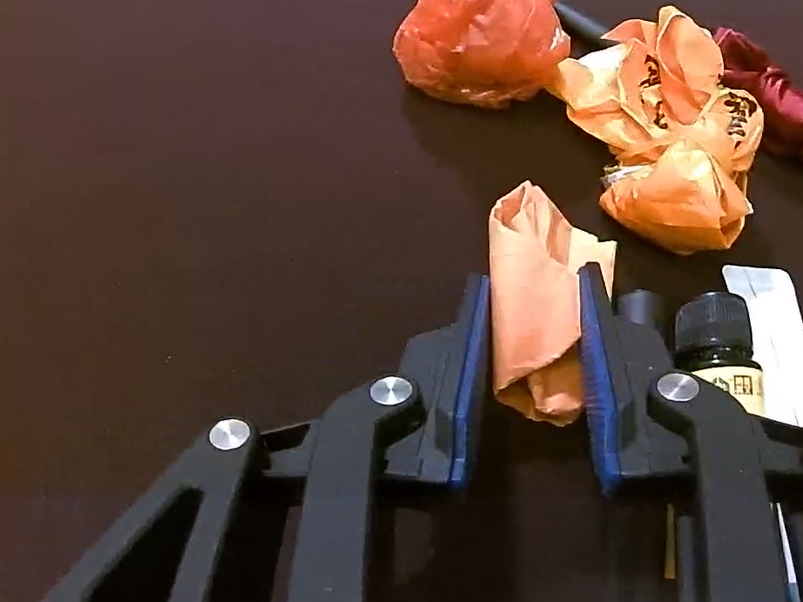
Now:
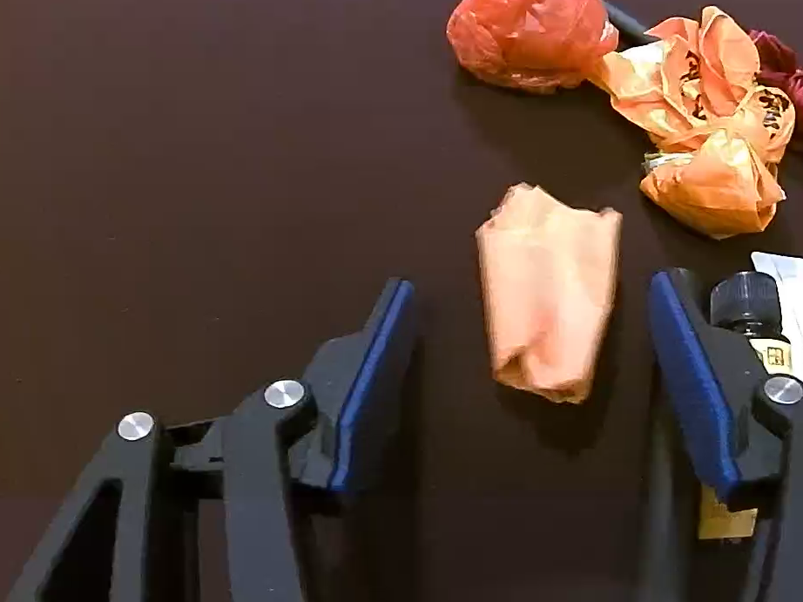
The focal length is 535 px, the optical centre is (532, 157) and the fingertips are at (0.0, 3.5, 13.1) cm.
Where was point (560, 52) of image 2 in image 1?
[508, 65]
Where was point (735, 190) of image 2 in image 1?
[695, 205]
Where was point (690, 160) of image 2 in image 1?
[648, 174]
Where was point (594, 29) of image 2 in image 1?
[544, 38]
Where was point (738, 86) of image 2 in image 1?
[700, 91]
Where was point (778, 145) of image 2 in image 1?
[745, 153]
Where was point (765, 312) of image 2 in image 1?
[733, 335]
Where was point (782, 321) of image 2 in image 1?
[753, 344]
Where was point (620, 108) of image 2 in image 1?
[577, 119]
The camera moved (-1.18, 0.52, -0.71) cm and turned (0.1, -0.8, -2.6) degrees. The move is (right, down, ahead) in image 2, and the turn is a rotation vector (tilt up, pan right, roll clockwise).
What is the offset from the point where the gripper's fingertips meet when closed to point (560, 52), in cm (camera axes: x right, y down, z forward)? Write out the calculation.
Match in image 1: (508, 65)
Lens distortion: small
Without the rotation = (508, 65) rotated by (-0.1, 0.8, 2.6) degrees = (520, 65)
Disparity in x = 520 - 560 = -40 px
Pixels from centre = 520 - 532 = -12 px
Depth = (focal length * move right - pixels from centre * move ahead) / disparity = (535 * (-1.18) - (-12) * (-0.71)) / (-40) = (-631.3 - 8.52) / (-40) = -639.82 / (-40) = 16.0 cm
Right of the camera = (x - centre x) * depth / focal length = (560 - 532) * 16.0 / 535 = 0.8 cm
Down from the camera = (y - centre y) * depth / focal length = (52 - 157) * 16.0 / 535 = -3.1 cm
From the fingertips = (right, down, depth) - fingertips = (0.8, -3.1, 16.0) - (0.0, 3.5, 13.1) = (0.8, -6.6, 2.9) cm
Between the fingers? no
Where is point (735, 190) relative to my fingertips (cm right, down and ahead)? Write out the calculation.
Match in image 1: (695, 205)
Lens distortion: too large to triangulate
Depth: about 13.3 cm
Right of the camera: about 5.3 cm
Down from the camera: about 0.9 cm
From the fingertips = (right, down, depth) - fingertips = (5.3, 0.9, 13.3) - (0.0, 3.5, 13.1) = (5.3, -2.6, 0.2) cm
Between the fingers? no
